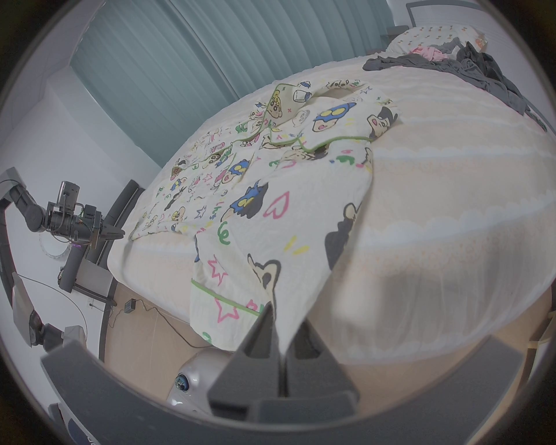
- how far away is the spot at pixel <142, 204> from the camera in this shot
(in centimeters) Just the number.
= 50.4
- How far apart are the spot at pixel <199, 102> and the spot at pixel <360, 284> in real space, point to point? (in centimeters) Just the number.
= 196.2
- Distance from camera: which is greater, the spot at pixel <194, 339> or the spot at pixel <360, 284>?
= spot at pixel <194, 339>
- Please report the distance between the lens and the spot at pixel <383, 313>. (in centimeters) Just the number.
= 6.2
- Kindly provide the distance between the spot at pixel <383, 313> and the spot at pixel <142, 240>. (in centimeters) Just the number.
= 42.6
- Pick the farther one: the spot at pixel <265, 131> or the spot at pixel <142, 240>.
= spot at pixel <142, 240>
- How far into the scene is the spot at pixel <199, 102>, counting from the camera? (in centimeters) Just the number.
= 122.0
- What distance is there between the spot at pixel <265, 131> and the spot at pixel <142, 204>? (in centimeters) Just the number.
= 62.3
